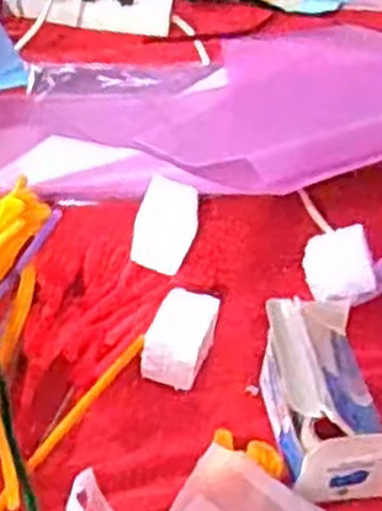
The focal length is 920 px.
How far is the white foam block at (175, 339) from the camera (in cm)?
67.7
